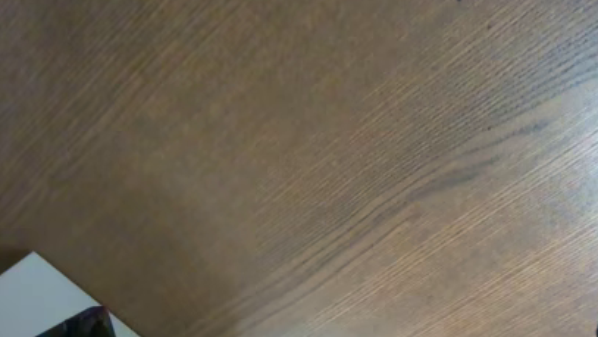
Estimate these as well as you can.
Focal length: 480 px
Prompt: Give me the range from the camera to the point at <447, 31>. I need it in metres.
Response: 0.264

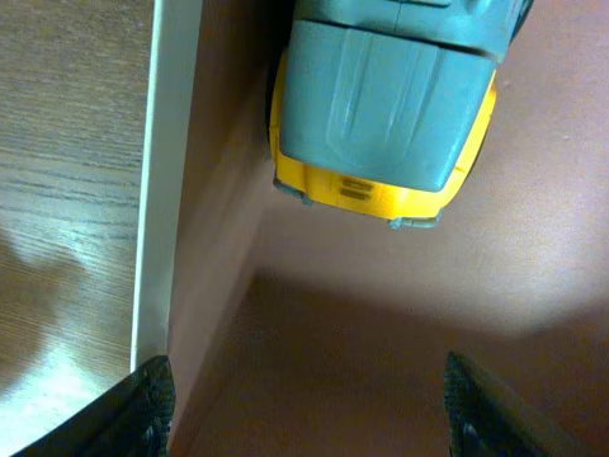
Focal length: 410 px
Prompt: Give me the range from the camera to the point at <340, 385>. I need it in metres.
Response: 0.190

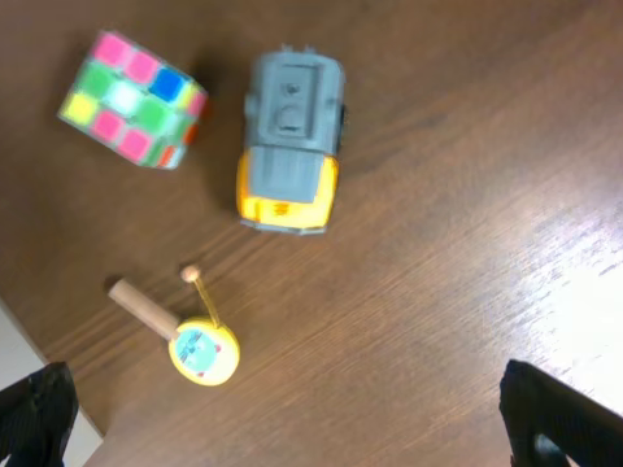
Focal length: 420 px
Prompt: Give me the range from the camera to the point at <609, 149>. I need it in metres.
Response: 0.294

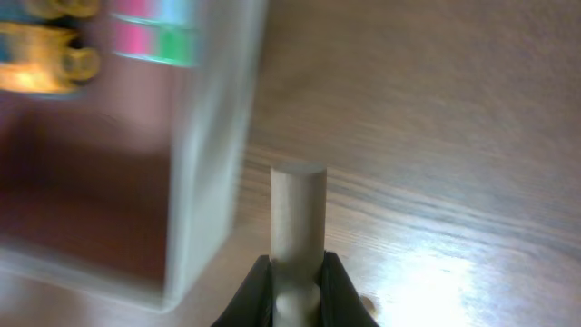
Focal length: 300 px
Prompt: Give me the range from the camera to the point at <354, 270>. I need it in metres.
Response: 0.241

